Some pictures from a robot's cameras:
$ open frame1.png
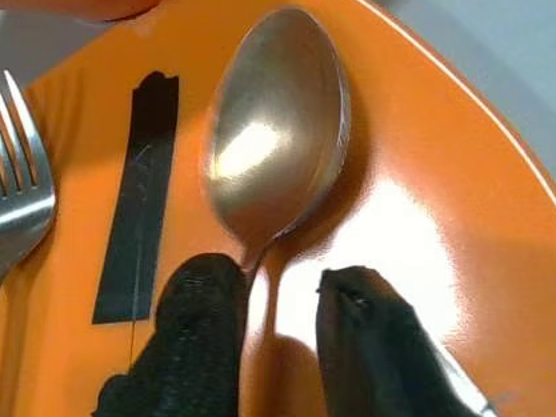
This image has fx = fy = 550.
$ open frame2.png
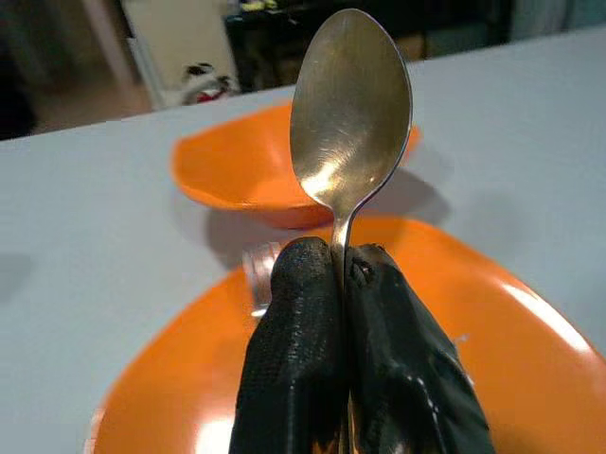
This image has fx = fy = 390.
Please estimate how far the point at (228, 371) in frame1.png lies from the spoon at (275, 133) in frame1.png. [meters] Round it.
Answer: about 0.06 meters
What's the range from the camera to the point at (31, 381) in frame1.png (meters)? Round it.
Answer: about 0.13 meters
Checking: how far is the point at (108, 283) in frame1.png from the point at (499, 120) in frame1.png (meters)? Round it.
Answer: about 0.10 meters
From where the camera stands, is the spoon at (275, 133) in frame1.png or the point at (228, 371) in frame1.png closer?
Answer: the point at (228, 371) in frame1.png
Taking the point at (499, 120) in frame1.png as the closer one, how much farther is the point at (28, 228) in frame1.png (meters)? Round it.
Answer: about 0.05 meters
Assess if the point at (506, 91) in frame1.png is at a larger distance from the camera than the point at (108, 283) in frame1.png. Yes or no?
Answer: no
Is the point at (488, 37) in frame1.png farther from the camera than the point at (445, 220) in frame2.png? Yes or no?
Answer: no
